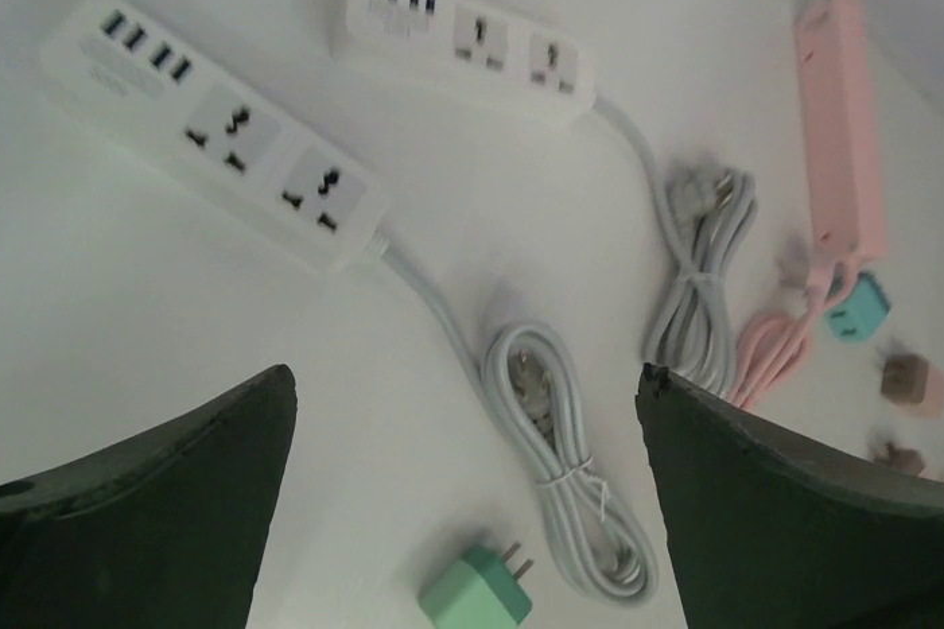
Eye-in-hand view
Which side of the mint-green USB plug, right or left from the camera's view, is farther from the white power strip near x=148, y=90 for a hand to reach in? Right
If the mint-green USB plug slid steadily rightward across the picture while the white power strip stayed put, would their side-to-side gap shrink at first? No
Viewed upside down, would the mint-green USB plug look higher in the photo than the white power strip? Yes
